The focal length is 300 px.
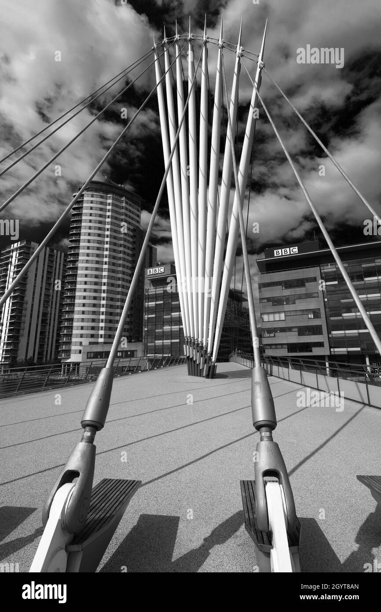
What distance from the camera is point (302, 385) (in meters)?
16.2

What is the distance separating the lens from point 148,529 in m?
3.44

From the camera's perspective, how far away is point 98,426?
8.98ft

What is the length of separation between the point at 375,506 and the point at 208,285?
15.8 metres

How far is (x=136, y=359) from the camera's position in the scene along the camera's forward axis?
26812 millimetres

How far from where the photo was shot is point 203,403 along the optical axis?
37.2 feet

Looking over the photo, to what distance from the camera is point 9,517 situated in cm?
370

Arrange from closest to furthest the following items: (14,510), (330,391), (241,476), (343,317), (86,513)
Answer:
(86,513)
(14,510)
(241,476)
(330,391)
(343,317)

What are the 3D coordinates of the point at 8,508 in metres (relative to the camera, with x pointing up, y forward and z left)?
(-2.65, 3.92, 2.38)

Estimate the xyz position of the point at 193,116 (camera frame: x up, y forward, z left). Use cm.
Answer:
(1228, 1938, -19)

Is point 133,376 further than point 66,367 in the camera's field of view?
Yes

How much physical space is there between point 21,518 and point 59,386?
13.2 metres

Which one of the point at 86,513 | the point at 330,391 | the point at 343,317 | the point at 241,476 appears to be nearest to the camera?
the point at 86,513

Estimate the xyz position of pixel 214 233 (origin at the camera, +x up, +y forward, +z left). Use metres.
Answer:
(4.65, 19.23, -1.54)

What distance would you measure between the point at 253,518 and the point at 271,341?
70618 millimetres

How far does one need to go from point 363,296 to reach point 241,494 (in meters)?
70.1

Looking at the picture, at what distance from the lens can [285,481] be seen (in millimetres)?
2326

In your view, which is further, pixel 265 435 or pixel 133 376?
pixel 133 376

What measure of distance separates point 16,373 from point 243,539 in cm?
1238

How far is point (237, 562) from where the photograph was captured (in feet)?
9.41

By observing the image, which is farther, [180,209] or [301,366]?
[180,209]

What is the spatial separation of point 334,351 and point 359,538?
6857 cm

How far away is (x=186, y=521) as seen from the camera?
361 cm
